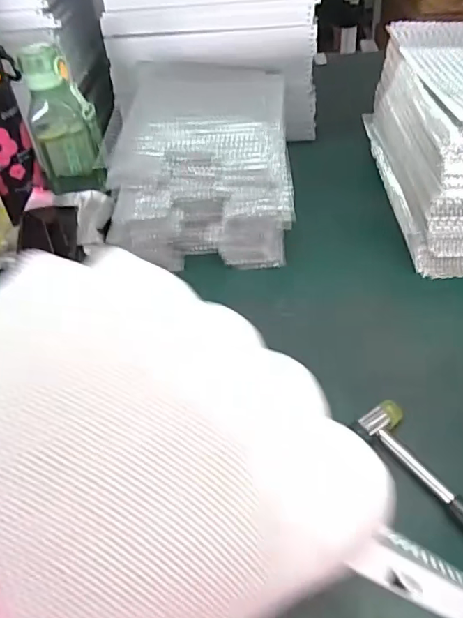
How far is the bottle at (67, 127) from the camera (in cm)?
79.5
